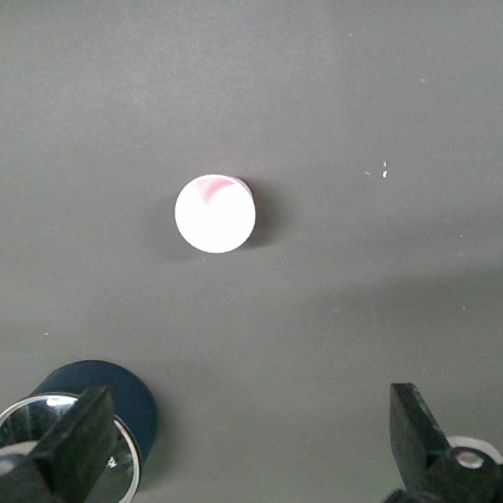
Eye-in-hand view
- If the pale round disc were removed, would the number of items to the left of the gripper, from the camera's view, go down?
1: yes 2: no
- 1
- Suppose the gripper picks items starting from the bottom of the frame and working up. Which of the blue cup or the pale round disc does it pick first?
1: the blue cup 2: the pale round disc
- 1
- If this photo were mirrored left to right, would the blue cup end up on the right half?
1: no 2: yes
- 2
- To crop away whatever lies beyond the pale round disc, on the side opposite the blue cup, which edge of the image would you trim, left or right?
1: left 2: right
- 2
